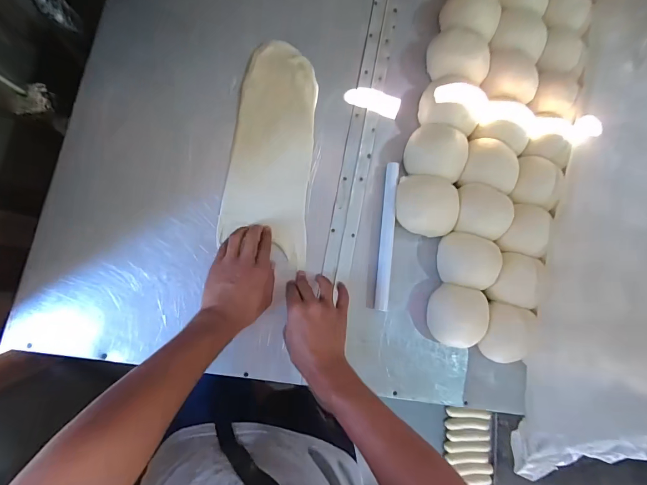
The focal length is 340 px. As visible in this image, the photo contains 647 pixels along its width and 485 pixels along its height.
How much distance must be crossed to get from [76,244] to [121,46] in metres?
0.298

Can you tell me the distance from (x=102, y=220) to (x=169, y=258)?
0.104 metres

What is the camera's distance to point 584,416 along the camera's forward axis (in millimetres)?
594

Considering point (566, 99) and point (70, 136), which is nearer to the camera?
point (70, 136)

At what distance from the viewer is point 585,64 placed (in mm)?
671

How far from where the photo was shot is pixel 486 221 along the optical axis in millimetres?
581

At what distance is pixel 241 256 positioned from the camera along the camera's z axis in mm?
479

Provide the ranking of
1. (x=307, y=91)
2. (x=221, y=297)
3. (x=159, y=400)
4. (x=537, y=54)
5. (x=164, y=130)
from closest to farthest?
(x=159, y=400) → (x=221, y=297) → (x=164, y=130) → (x=307, y=91) → (x=537, y=54)

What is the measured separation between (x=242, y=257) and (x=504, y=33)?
2.055 feet

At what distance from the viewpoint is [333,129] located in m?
0.581

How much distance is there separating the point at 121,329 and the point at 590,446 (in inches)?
31.55

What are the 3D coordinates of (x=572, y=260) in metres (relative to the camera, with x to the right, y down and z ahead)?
(0.420, 0.030, 0.577)

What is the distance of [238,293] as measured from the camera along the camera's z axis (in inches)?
18.04

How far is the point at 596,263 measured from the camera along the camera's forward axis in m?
0.583

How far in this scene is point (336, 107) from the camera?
58.9 cm

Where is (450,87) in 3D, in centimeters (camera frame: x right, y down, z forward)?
(21.5, -26.2, 58.1)

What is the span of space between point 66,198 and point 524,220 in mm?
737

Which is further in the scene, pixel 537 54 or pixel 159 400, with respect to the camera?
pixel 537 54

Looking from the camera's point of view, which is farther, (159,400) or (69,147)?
(69,147)

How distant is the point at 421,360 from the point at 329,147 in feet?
1.308

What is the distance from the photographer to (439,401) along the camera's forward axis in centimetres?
59.5

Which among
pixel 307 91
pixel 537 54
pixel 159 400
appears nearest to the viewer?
pixel 159 400

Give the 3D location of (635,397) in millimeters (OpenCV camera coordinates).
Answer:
(555, 275, 611)
